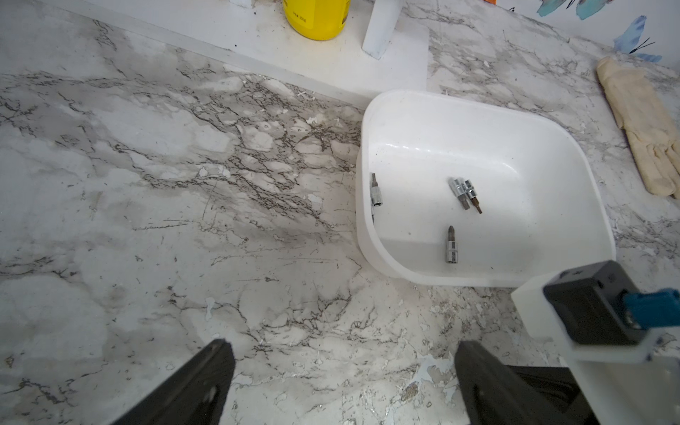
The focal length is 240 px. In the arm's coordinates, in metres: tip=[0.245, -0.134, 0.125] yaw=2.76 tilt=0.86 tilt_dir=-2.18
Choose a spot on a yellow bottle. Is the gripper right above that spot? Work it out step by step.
Yellow bottle: at (317, 18)
Going straight down, the gripper lands at: (309, 331)
Gap right in the image ≈ -0.010 m (as if seen from straight overhead; perspective puts the point's pixel right of the landing spot)
Gap up in the image ≈ 0.282 m
Image right, in the arm's axes = (cos(yaw), sin(yaw)) = (cos(2.76), sin(2.76)) = (-0.928, 0.372)
Image up, in the arm's axes = (-sin(yaw), cos(yaw)) = (-0.372, -0.928)
Move = gap right * image right + gap up * image up = -0.010 * (-0.928, 0.372) + 0.282 * (-0.372, -0.928) = (-0.096, -0.265) m
Goal = tip + move = (0.245, -0.134) + (-0.096, -0.265) = (0.149, -0.399) m
Distance to move = sqrt((-0.096)^2 + (-0.265)^2) = 0.282 m
Lined up (within 0.02 m)? 0.282 >= 0.02, so no
